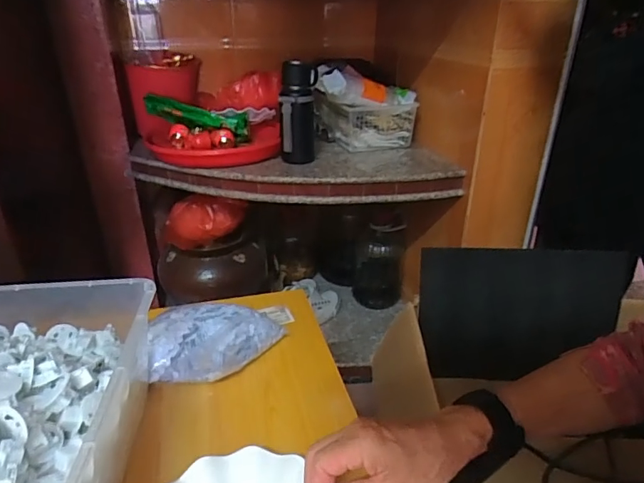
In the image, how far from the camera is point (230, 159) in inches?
40.79

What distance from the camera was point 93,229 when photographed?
51.97 inches

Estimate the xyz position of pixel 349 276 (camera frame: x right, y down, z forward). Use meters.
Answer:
(0.094, 0.121, 1.572)

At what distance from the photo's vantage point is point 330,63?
1178 mm

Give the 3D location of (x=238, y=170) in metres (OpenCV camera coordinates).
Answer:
(-0.195, -0.165, 1.066)

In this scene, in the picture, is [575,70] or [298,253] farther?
[298,253]

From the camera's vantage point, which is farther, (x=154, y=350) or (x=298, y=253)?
(x=298, y=253)

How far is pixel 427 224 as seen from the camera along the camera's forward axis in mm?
1317

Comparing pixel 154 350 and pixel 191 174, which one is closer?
pixel 154 350

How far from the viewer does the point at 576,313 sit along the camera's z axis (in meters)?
0.81

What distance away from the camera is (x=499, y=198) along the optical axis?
41.55 inches

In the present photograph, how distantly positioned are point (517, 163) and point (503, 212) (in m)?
0.12

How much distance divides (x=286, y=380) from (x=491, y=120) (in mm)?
697

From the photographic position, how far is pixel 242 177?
1028 millimetres

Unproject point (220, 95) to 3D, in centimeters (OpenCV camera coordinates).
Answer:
(-28.3, -40.8, 127.6)

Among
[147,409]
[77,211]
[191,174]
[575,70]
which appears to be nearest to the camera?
[147,409]

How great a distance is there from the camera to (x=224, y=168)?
3.412 feet

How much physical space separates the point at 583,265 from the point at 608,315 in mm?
112

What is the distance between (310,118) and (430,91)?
0.33 metres

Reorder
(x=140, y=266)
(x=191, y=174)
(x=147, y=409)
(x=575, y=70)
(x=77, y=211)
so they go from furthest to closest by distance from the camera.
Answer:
(x=140, y=266), (x=77, y=211), (x=191, y=174), (x=575, y=70), (x=147, y=409)

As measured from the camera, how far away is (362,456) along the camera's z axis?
350 millimetres

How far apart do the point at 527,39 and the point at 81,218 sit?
3.911ft

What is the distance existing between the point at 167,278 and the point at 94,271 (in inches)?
12.61
